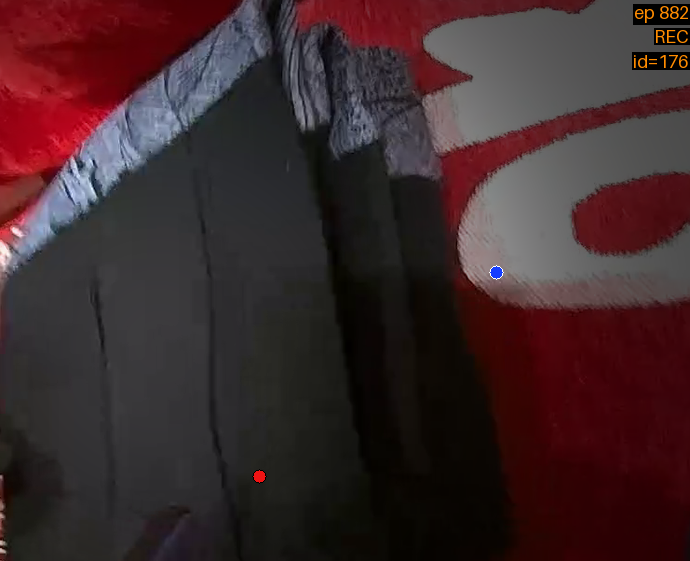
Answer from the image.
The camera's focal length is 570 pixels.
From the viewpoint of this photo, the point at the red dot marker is 13.7cm away.
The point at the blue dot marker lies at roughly 17.5cm from the camera.
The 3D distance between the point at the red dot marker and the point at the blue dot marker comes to 9.4cm.
